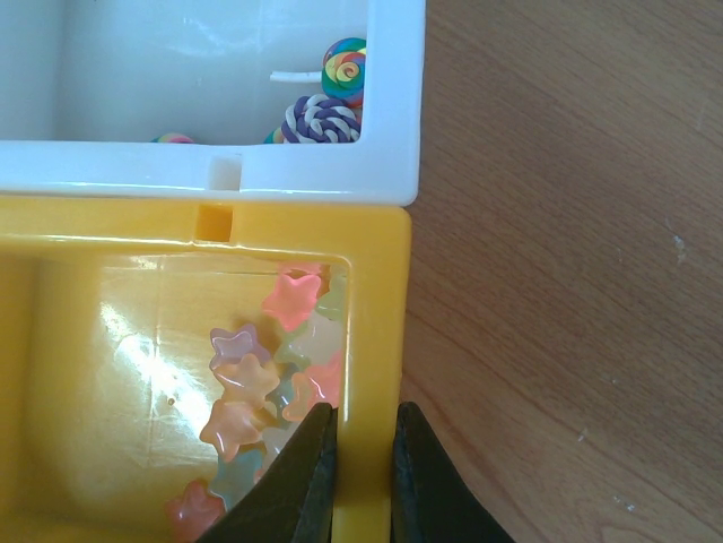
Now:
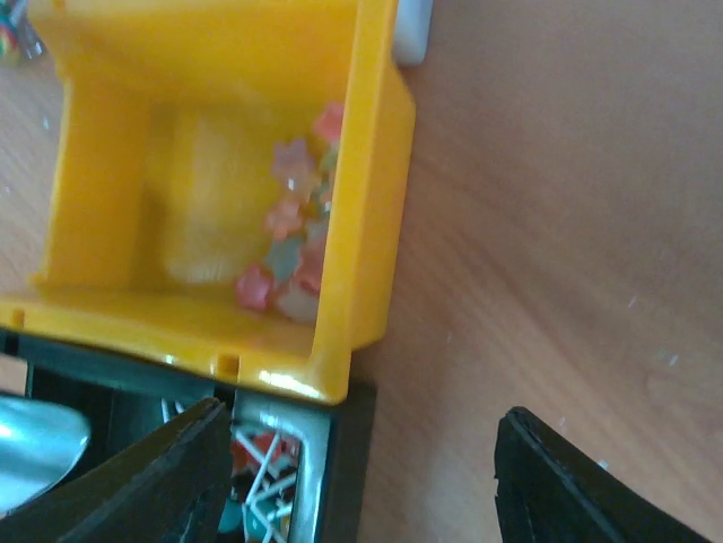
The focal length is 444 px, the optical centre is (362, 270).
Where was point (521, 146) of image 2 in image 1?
[451, 256]
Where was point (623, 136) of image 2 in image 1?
[566, 250]
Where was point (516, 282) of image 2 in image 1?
[448, 421]
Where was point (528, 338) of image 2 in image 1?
hidden
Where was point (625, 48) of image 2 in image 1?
[566, 147]
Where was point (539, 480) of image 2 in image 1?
on the gripper
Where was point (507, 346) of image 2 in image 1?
hidden
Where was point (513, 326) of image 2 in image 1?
hidden
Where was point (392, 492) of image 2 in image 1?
out of view
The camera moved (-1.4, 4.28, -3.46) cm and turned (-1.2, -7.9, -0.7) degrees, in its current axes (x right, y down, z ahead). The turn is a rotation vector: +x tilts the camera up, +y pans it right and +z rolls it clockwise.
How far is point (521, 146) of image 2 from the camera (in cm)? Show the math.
Same point in image 1: (451, 256)
Lens distortion: small
Without the rotation = (451, 256) rotated by (1.2, 7.9, 0.7) degrees = (517, 247)
Shift in y = 247 - 146 = 101 px
Pixels from centre = 247 - 270 = -23 px
Depth = (focal length * move down - pixels from centre * move ahead) / shift = (444 * 4.28 - (-23) * (-3.46)) / 101 = (1900.32 - 79.58) / 101 = 1820.74 / 101 = 18.0 cm
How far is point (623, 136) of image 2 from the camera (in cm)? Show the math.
Same point in image 1: (566, 250)
Lens distortion: small
Without the rotation = (566, 250) rotated by (1.2, 7.9, 0.7) degrees = (646, 242)
Shift in y = 242 - 136 = 106 px
Pixels from centre = 242 - 270 = -28 px
Depth = (focal length * move down - pixels from centre * move ahead) / shift = (444 * 4.28 - (-28) * (-3.46)) / 106 = (1900.32 - 96.88) / 106 = 1803.44 / 106 = 17.0 cm
